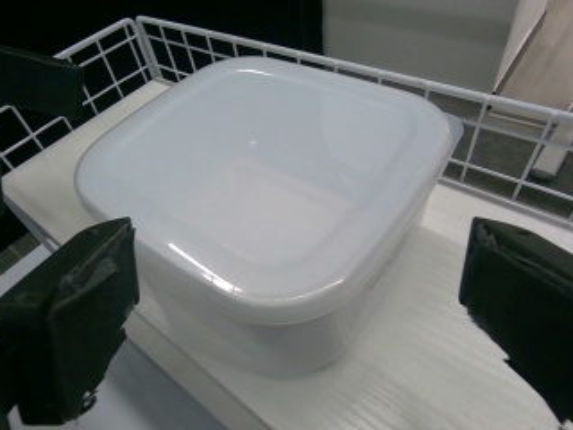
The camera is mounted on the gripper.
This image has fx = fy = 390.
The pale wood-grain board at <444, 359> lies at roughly 15 cm from the camera.
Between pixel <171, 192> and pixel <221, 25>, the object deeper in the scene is pixel <221, 25>.
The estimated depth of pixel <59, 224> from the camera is 22 cm.
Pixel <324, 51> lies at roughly 181 cm from the camera.
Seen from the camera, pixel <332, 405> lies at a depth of 14 cm.
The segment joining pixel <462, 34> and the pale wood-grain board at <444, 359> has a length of 161 cm.
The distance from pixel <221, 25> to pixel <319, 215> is 133 cm.
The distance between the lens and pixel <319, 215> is 13 cm.
